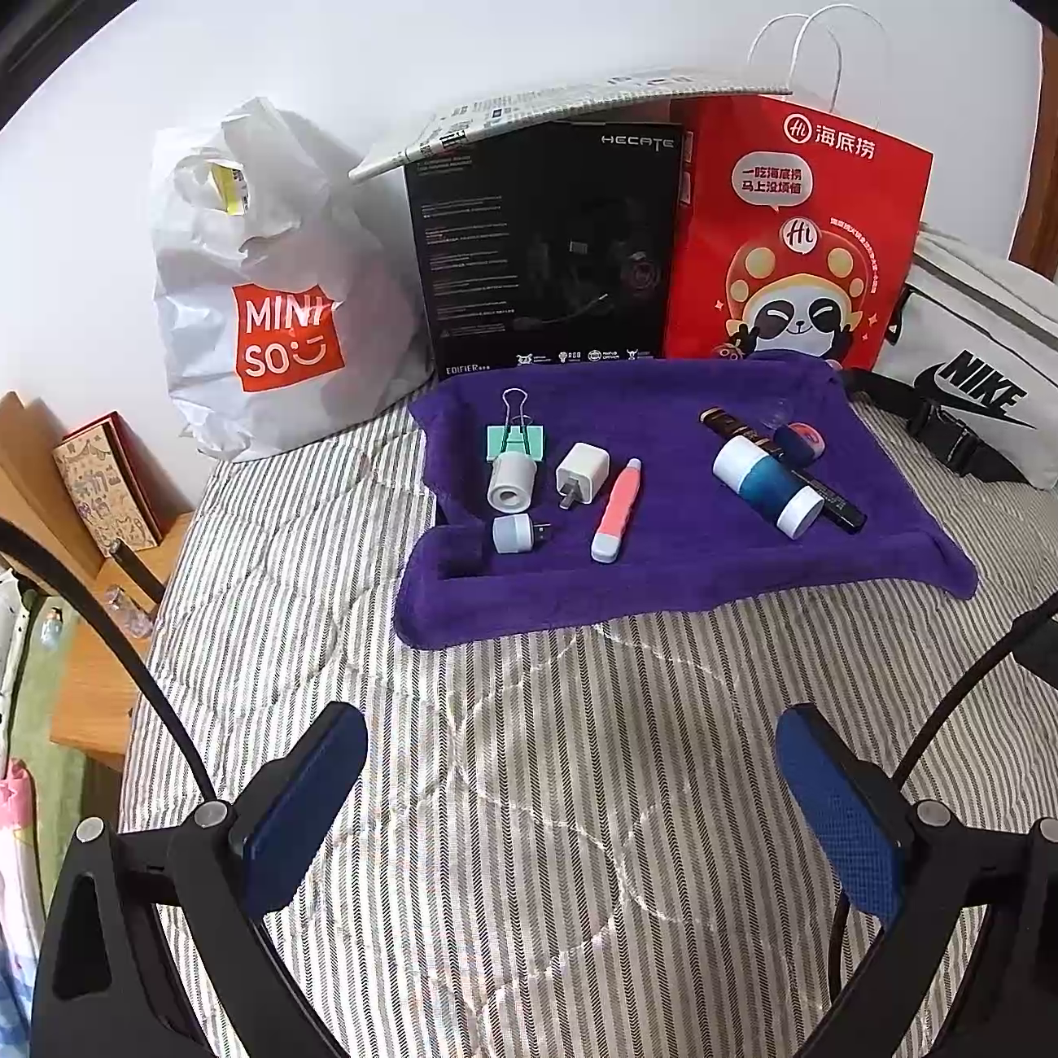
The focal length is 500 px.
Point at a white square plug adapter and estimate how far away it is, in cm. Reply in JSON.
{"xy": [582, 474], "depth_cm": 31.6}
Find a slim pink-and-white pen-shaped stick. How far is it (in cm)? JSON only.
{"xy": [617, 511], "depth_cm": 31.6}
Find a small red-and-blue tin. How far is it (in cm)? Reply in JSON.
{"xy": [802, 439], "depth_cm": 34.9}
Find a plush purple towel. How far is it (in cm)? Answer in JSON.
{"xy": [662, 578], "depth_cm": 26.6}
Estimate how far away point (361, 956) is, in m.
0.18
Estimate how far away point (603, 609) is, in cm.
27.9
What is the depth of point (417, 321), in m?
0.39
